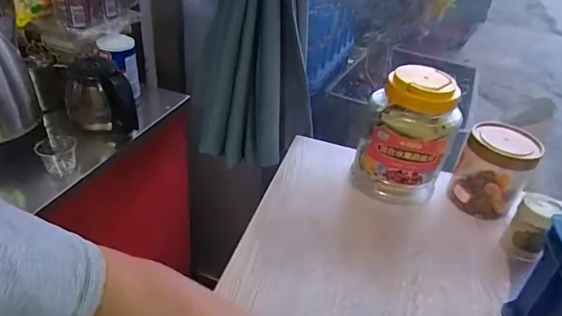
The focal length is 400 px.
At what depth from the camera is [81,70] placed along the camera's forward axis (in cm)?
65.9

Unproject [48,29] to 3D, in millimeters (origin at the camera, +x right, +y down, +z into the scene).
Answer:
(-398, -220, 690)

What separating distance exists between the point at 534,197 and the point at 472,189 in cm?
9.4

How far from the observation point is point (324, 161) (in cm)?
59.0

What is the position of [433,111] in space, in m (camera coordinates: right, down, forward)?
(0.181, -0.054, 0.478)

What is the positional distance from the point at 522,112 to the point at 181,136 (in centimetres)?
94.3

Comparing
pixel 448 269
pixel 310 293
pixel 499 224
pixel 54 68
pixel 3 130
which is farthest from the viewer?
pixel 54 68

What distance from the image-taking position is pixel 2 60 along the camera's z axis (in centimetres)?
56.1

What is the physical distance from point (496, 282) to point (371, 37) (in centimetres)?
72.8

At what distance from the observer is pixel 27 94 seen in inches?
23.69

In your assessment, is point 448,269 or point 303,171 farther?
point 303,171

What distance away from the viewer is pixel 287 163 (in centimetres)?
58.8

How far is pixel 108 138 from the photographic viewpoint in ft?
2.274

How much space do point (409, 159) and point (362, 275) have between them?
158 mm

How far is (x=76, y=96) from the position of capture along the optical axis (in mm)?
705

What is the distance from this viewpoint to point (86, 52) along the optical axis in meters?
0.728

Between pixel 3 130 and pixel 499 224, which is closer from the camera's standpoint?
pixel 499 224

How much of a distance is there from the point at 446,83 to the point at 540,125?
810 mm

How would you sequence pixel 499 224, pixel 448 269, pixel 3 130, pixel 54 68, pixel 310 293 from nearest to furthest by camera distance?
pixel 310 293 < pixel 448 269 < pixel 499 224 < pixel 3 130 < pixel 54 68

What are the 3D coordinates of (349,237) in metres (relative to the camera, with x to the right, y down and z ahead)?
(0.081, 0.094, 0.478)

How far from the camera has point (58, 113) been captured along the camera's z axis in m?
0.762

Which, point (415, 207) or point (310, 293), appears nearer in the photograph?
point (310, 293)

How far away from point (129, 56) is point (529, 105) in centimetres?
104.9
